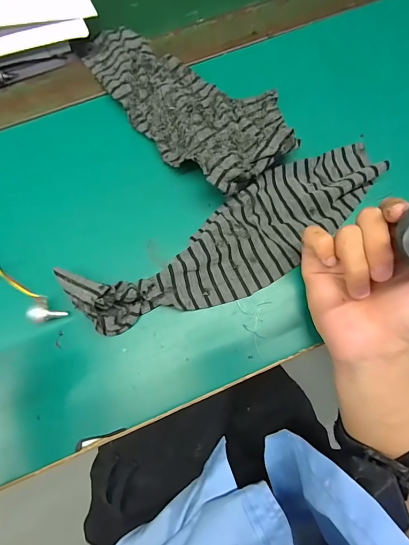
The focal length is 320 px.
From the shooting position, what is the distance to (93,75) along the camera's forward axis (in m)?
0.329

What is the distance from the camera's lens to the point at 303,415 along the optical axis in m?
0.429

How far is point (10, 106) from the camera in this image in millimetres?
319

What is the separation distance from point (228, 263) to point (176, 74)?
201 mm

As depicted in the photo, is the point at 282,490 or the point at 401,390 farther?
the point at 282,490

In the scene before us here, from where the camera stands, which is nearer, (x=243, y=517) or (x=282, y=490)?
(x=243, y=517)

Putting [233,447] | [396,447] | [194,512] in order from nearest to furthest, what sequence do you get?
[396,447], [194,512], [233,447]

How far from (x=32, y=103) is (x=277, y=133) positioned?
0.794 feet

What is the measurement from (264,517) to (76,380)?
0.706 feet

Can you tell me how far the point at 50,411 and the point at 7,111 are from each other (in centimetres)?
29.6

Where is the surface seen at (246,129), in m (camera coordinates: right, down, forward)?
(0.039, -0.134, 0.304)

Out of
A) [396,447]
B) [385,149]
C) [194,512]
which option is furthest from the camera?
[385,149]

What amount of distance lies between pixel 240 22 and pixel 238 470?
50.5 cm

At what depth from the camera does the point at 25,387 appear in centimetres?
31.4

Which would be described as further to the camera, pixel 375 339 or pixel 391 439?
pixel 391 439

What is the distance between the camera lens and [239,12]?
0.352 m

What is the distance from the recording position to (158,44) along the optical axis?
1.107 feet

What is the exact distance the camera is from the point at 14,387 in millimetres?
311

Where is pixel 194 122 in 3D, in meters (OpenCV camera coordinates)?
(-0.009, -0.141, 0.305)

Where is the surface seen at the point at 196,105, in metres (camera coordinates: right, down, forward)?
(-0.007, -0.161, 0.313)

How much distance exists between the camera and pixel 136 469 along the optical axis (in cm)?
35.1

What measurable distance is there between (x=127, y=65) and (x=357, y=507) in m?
0.426

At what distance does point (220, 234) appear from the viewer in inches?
10.91
